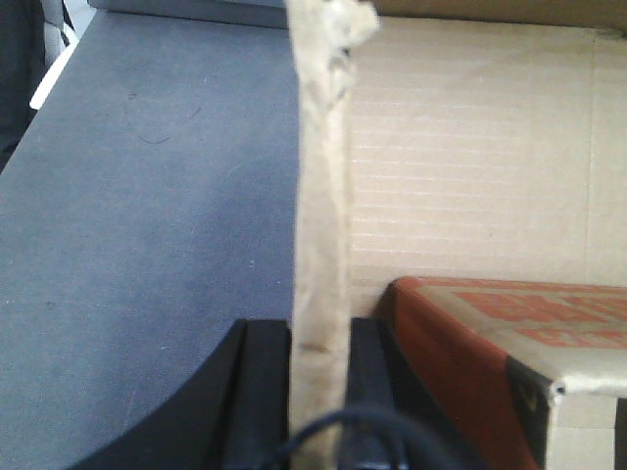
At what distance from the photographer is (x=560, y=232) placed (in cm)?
27.7

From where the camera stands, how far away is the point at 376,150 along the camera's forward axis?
26.9 centimetres

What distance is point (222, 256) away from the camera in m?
0.585

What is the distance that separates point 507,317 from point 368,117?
14.1 cm

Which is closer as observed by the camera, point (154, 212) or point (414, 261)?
point (414, 261)

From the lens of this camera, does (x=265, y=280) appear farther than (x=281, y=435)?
Yes

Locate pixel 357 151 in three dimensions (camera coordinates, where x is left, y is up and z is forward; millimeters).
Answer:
(-31, 35, 269)

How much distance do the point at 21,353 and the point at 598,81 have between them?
55.2 cm

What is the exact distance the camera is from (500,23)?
0.279 metres

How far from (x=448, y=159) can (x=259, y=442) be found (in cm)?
22.5

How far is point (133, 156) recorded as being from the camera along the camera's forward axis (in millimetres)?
664

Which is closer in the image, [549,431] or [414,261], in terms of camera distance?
[549,431]

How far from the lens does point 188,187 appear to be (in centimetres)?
63.9

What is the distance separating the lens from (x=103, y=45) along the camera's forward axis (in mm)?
770

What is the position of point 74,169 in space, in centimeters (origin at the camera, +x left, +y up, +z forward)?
(29.9, 5.8, 64.6)

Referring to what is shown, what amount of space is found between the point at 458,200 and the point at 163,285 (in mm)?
388

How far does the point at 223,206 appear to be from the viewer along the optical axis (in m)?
0.627

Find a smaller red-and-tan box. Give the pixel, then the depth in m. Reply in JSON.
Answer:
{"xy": [490, 334], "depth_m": 0.151}
